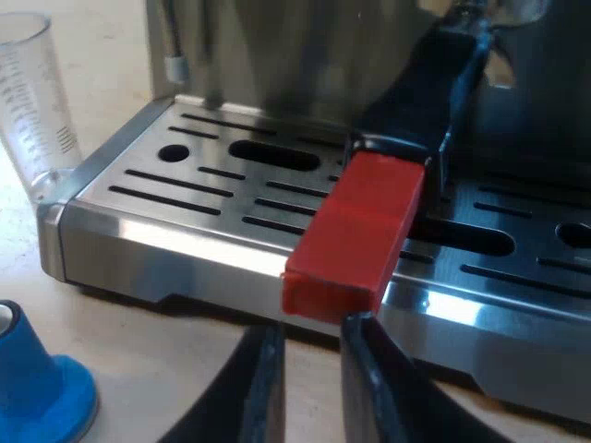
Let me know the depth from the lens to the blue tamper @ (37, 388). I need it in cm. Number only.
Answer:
24.4
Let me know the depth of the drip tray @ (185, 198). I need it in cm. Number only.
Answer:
30.0
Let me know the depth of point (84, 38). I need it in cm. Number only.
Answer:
58.6
